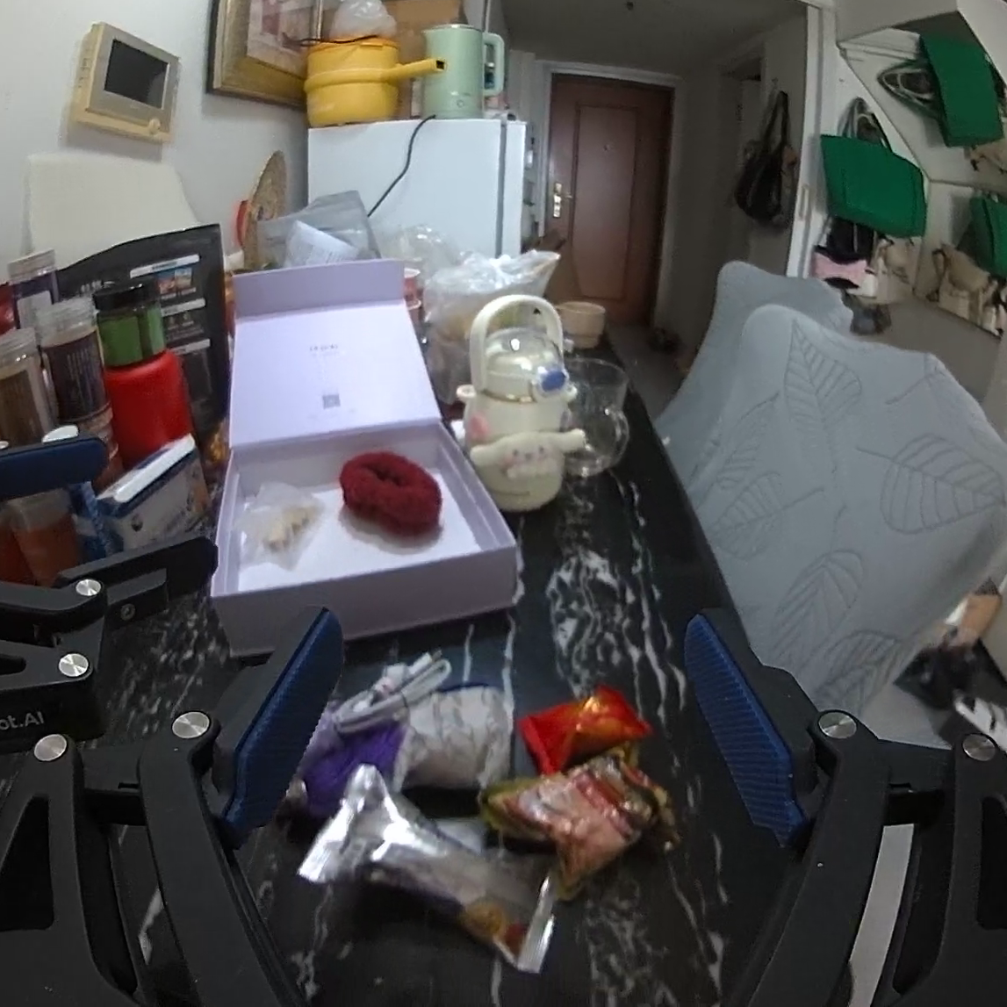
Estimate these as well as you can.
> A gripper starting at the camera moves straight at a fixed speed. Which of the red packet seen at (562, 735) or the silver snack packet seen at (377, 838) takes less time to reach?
The silver snack packet.
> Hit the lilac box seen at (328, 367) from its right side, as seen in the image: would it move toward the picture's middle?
No.
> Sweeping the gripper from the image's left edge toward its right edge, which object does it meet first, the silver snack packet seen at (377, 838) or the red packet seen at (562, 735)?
The silver snack packet.
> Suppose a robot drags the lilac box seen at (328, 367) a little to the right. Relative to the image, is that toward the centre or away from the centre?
Toward the centre.
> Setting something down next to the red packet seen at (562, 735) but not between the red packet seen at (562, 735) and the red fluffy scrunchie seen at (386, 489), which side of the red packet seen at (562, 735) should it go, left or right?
Right.
